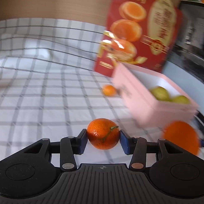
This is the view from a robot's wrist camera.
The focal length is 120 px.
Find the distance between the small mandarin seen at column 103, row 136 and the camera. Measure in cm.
12 centimetres or so.
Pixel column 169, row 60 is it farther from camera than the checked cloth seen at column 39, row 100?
Yes
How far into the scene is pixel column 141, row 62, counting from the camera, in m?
That's 0.36 metres.
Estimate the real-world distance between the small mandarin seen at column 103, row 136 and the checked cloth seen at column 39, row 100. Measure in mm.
approx 155 millimetres
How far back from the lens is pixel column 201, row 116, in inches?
I'd estimate 11 inches.
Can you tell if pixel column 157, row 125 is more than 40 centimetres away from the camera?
No
